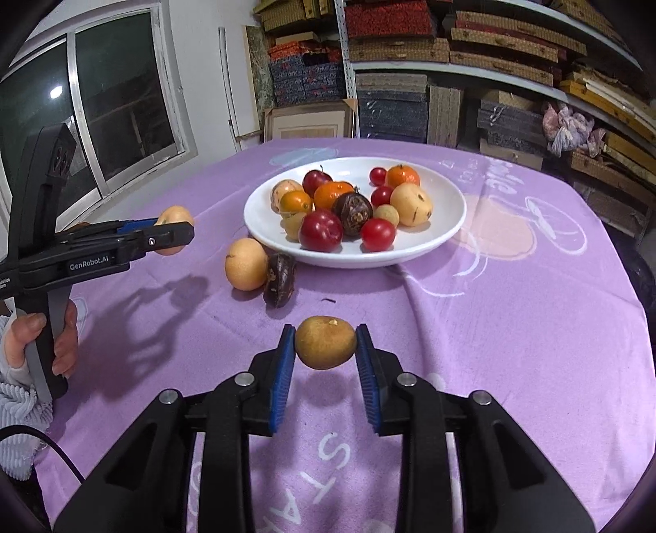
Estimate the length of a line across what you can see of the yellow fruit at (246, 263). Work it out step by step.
Real size ≈ 4.7 cm
Endpoints: (245, 291), (247, 237)
Size in the image = √((247 - 245)² + (291 - 237)²) = 54 px
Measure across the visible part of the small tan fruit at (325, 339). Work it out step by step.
Real size ≈ 2.6 cm
Endpoints: (325, 315), (325, 370)
Size in the image = 370 - 315 = 55 px
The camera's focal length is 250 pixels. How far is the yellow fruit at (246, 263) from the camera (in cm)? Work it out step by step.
Distance from the camera = focal length · real size / size in the image = 250 · 4.7 / 54 = 21.8 cm
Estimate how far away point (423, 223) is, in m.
0.261
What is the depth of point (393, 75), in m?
0.997
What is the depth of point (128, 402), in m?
0.141
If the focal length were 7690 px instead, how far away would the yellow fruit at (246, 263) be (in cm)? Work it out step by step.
Distance from the camera = focal length · real size / size in the image = 7690 · 4.7 / 54 = 669.3 cm
